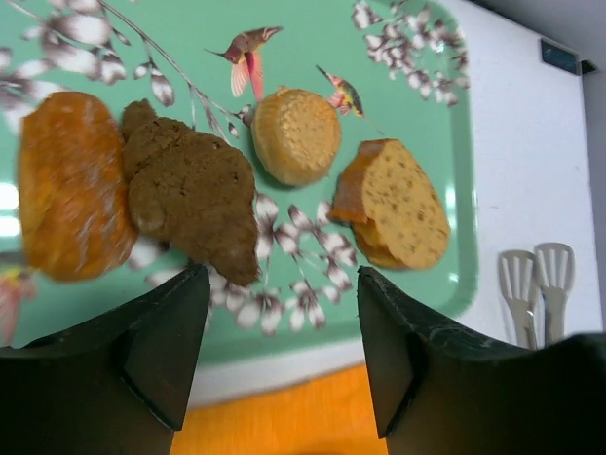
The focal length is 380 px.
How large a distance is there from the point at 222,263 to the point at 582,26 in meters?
0.592

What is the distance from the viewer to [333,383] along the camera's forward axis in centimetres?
29.6

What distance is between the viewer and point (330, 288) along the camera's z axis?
30.6cm

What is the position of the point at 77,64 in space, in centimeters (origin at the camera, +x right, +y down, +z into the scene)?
(-13.3, -9.6, 22.2)

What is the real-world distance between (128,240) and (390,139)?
214mm

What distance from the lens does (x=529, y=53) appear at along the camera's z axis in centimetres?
50.0

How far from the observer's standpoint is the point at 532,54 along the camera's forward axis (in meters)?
0.505

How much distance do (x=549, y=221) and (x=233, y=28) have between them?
1.493ft

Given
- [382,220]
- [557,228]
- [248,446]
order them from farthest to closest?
[557,228] > [382,220] > [248,446]

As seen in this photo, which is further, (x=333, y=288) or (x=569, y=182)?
(x=569, y=182)

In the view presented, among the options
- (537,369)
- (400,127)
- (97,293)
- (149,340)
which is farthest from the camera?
(400,127)

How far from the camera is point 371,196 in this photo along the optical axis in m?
0.301

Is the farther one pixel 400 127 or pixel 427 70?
pixel 427 70

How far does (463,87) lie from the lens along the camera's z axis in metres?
0.396

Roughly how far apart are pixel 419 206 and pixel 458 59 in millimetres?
180

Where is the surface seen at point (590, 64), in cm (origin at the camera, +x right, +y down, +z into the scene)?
(44.6, -25.2, 59.8)

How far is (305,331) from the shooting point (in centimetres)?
29.1

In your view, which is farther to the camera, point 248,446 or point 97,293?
point 248,446

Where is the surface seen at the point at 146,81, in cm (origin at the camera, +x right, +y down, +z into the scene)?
(-10.0, -9.3, 24.1)

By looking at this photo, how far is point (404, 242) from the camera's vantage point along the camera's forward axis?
317 millimetres

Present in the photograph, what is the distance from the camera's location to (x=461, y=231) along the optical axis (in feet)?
1.286

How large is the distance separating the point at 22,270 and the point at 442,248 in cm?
31.1

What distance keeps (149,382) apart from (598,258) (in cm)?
68.6
